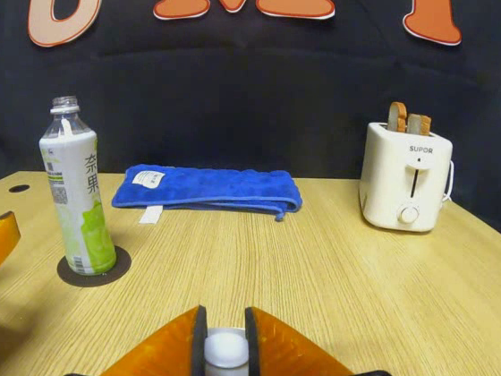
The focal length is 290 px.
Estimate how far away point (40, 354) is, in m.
0.17
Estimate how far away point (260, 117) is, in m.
0.61
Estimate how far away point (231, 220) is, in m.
0.48
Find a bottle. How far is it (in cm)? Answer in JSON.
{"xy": [70, 138], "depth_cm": 26.2}
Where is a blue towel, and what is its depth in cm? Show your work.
Position in the image: (208, 189)
Endpoints: (119, 188), (300, 196)
Size in the image = sqrt((300 - 119)**2 + (196 - 188)**2) = 181 px
Real size ~ 36.5 cm
Distance from the camera = focal length * real size / size in the image = 290 * 36.5 / 181 = 58.5 cm
